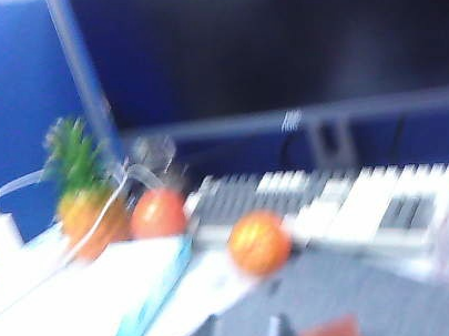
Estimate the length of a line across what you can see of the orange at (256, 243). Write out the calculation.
Actual size ~ 6.9 cm
Opposite edges: (231, 257), (284, 230)
Size in pixels = sqrt((284 - 231)**2 + (257 - 230)**2) = 59 px
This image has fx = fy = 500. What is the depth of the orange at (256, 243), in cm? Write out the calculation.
Depth = focal length * actual size / size in pixels = 500 * 6.9 / 59 = 58.5 cm
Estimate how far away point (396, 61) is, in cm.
55.9
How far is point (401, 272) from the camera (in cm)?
49.2
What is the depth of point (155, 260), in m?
0.639
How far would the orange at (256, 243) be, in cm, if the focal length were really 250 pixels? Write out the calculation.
Depth = focal length * actual size / size in pixels = 250 * 6.9 / 59 = 29.2 cm
